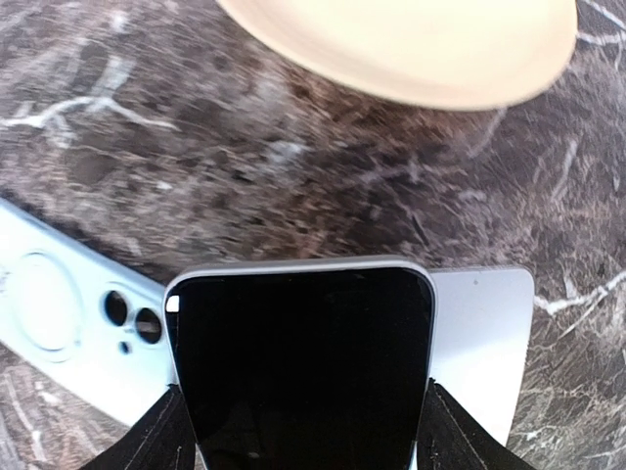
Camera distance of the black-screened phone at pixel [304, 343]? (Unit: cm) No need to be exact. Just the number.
8
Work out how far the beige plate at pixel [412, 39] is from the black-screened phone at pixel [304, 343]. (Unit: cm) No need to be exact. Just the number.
14
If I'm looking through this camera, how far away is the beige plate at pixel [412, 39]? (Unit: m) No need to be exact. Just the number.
0.13
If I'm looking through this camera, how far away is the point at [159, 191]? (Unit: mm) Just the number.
139
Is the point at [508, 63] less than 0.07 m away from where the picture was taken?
no
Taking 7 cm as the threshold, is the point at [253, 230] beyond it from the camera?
yes
